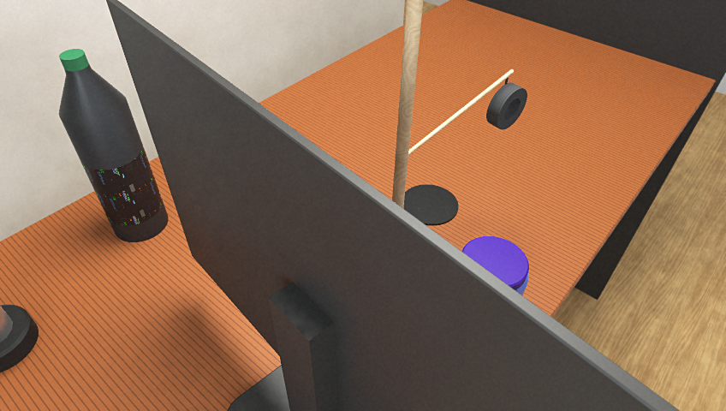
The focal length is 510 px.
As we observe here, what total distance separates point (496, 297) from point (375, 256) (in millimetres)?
90

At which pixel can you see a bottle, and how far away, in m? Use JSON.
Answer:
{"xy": [110, 151], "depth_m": 0.714}

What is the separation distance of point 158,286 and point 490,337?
0.643m

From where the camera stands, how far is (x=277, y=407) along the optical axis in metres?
0.633

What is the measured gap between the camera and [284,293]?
1.402 feet

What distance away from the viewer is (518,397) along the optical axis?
26.1 cm

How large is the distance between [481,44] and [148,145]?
888 millimetres

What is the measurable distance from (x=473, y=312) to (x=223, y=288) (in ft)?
1.540

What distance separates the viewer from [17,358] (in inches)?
26.48

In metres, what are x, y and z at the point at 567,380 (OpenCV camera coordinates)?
(0.090, 0.077, 0.225)

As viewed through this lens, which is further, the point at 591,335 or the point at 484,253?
the point at 591,335

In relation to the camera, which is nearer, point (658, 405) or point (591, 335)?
point (658, 405)

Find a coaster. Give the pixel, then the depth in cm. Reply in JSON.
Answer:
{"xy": [431, 204], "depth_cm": 90.7}

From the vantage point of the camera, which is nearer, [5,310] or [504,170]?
[5,310]

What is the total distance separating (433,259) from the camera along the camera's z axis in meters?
0.260

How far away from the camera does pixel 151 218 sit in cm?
82.5

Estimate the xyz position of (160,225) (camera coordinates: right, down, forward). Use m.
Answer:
(-0.337, 0.033, 0.849)

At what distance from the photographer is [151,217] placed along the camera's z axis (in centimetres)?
82.4

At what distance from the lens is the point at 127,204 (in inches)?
30.78
